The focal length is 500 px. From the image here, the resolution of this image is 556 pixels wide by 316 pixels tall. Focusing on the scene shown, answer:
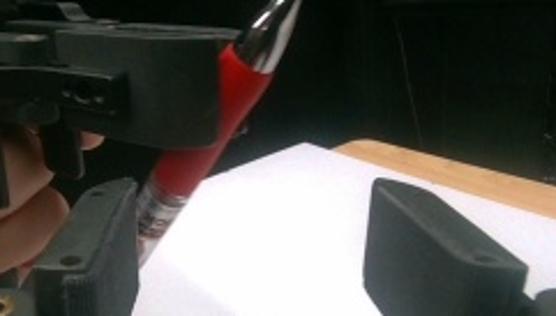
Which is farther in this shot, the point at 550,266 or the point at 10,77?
the point at 550,266

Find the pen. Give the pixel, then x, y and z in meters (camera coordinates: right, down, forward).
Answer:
(238, 93), at (-0.009, -0.014, 0.107)

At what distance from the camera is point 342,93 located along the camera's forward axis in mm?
1518

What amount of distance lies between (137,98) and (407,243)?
0.199ft

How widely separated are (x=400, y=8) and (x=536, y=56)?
0.391 metres

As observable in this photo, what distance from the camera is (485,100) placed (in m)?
1.441

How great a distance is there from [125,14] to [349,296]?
939 mm

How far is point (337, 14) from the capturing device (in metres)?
1.449

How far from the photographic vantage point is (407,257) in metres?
0.090

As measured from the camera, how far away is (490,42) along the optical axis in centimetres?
139.2

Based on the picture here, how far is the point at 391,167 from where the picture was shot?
0.607 meters

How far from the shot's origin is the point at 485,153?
149.5cm

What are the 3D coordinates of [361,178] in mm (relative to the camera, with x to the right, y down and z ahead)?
(84, 23, 547)

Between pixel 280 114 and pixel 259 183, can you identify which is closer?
pixel 259 183

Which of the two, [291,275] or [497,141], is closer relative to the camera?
[291,275]

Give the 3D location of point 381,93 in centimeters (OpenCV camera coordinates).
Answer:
(28.2, -17.8, 147.7)

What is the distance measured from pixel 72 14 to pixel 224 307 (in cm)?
25.6

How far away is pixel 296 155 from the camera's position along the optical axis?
0.627 metres
